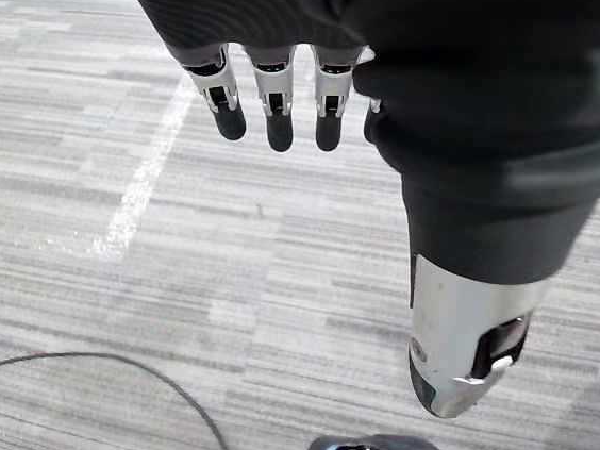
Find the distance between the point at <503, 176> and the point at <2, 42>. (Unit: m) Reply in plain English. The estimated distance from the point at <2, 42> to the point at <503, 176> is 1.348 m.
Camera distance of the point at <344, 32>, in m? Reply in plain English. Looking through the camera, the point at <344, 32> is about 0.080 m away.
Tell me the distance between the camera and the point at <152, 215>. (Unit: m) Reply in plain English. The distance between the lens and the point at <152, 215> is 0.642 m.
